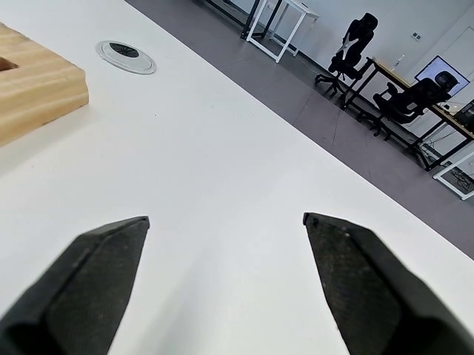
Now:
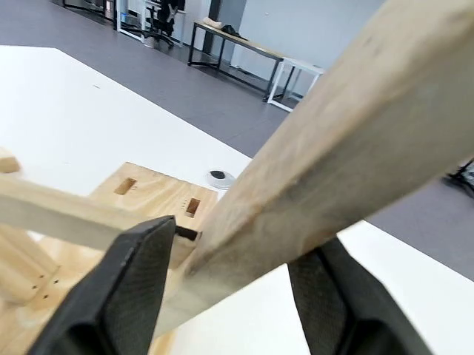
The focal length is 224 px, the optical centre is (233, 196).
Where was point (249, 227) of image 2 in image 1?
moved
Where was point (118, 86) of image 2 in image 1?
out of view
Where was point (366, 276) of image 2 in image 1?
on the gripper
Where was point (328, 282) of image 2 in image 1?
on the gripper
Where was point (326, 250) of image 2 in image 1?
on the gripper
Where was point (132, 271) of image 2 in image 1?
on the gripper
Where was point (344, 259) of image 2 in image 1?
on the gripper
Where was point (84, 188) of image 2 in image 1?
out of view
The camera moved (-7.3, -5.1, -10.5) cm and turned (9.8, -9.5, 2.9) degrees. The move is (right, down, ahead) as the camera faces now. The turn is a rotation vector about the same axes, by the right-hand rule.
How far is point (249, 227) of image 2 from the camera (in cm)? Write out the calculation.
Same point in image 1: it moved, so can't triangulate
Depth ≈ 6.3 cm
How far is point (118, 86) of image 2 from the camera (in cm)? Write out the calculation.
Same point in image 1: out of view, so can't triangulate
Depth ≈ 46.6 cm
